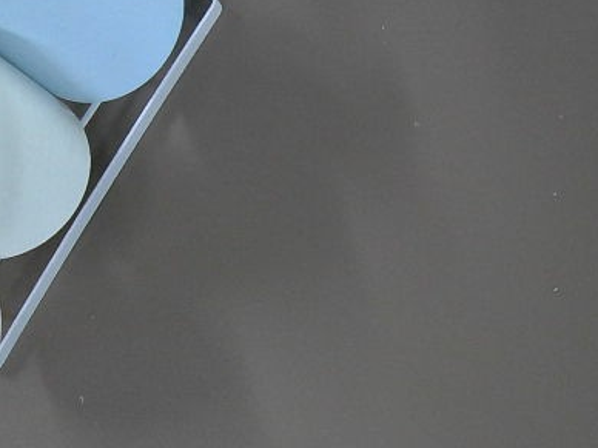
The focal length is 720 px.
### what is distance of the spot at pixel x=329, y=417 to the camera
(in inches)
14.4 inches.

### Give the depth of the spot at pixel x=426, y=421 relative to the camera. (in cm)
36.0 centimetres.

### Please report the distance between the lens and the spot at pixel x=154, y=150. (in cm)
37.7 centimetres.

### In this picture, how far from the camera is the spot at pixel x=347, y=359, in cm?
36.5 centimetres.

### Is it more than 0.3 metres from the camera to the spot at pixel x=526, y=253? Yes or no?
Yes.

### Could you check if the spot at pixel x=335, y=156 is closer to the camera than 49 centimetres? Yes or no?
Yes.

